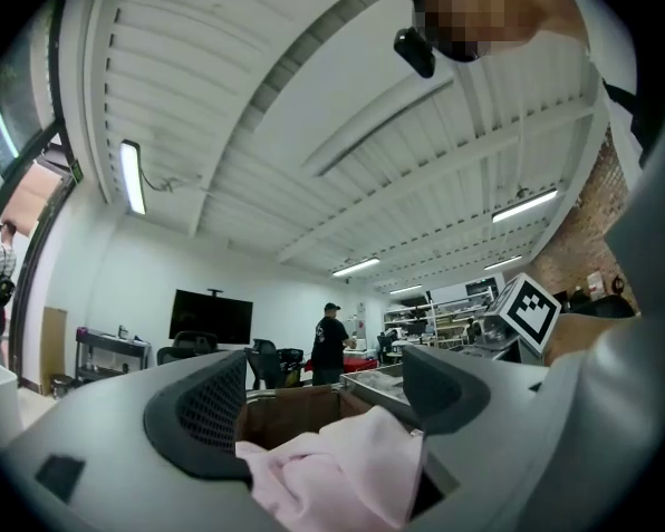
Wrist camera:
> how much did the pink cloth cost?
i can't tell what it cost from a photo.
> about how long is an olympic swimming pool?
50 metres
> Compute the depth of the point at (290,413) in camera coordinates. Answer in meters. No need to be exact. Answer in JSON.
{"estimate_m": 0.4}
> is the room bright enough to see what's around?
yes, the room is well lit and most things are easy to make out.
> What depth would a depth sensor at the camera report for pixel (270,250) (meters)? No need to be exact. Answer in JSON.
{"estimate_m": 3.6}
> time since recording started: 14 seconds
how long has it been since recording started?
14 seconds
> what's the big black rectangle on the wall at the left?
a flat screen, like a tv
